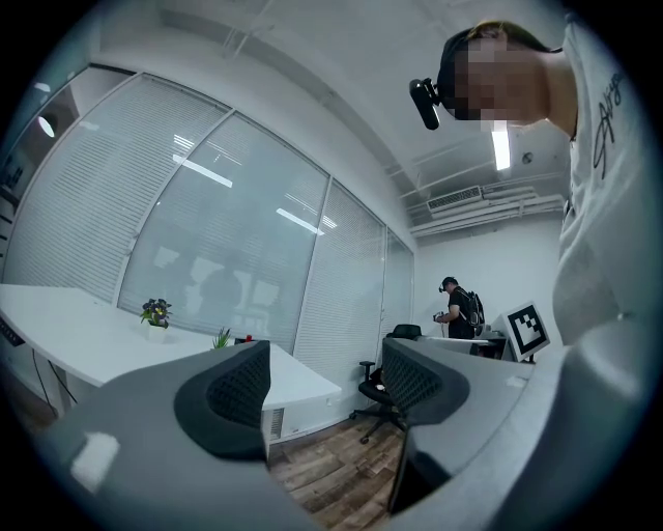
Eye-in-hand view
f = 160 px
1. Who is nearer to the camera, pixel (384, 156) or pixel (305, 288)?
pixel (305, 288)
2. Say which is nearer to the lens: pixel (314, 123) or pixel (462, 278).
pixel (314, 123)
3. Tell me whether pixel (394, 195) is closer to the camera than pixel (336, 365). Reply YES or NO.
NO
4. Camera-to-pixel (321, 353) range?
116cm
